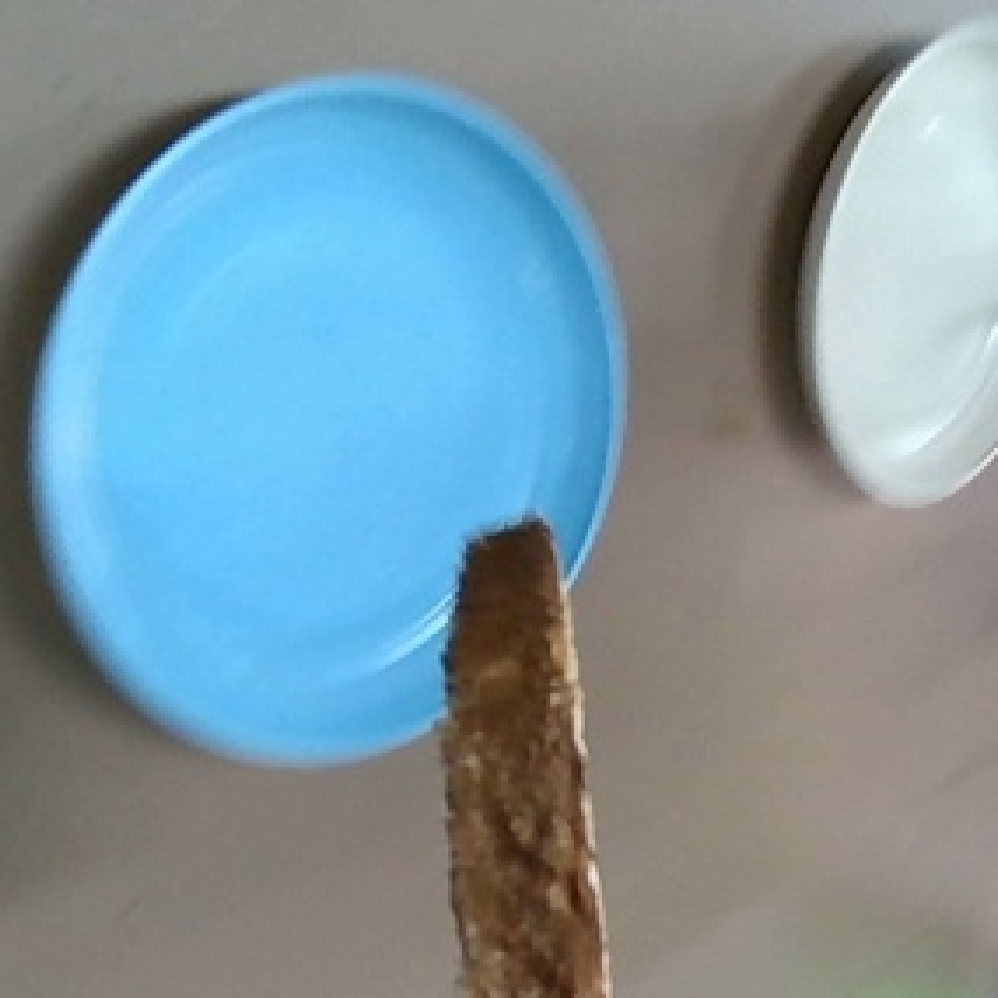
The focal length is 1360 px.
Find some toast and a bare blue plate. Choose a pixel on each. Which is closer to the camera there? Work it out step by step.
Toast: at (516, 852), depth ~ 12.8 cm
Bare blue plate: at (330, 418), depth ~ 41.5 cm
Compare the depths: 12.8 < 41.5
Closer to the camera: toast
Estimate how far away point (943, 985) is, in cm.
89.9
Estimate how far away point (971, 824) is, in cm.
85.2
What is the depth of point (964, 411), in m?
0.68
